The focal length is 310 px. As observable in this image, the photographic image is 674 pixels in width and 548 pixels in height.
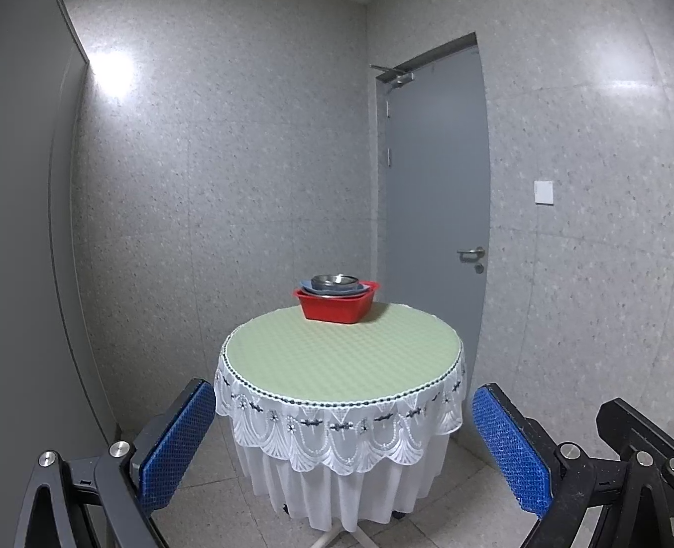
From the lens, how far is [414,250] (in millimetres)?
1847

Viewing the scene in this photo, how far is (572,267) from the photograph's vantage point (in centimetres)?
94.5

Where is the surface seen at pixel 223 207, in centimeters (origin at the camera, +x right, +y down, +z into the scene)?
(-60.7, -35.7, 156.2)

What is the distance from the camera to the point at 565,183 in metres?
0.92

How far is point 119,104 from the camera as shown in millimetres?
1133

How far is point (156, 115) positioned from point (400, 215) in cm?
155.9

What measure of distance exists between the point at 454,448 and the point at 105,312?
2.10 m

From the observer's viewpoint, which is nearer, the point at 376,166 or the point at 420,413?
the point at 420,413

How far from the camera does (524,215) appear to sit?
3.660 feet

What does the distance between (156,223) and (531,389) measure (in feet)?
6.52

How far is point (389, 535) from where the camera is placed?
98.1cm

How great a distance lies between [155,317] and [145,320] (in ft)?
0.19

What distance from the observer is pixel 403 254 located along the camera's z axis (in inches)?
76.58

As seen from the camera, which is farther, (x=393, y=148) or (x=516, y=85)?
(x=393, y=148)

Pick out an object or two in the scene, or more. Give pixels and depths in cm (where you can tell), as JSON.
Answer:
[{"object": "grey closed door", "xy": [433, 195], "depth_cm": 163.4}, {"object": "steel bowl", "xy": [335, 278]}, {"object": "blue plate", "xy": [359, 287]}, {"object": "round table", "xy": [341, 356], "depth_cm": 72.0}, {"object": "red basin", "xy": [336, 306], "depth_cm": 89.0}, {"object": "white lace cloth", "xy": [341, 425]}]

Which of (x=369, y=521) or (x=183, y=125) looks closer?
(x=369, y=521)

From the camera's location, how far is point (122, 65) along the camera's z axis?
107.5 centimetres

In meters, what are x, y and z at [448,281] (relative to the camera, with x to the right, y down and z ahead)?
(0.610, 0.040, 1.626)
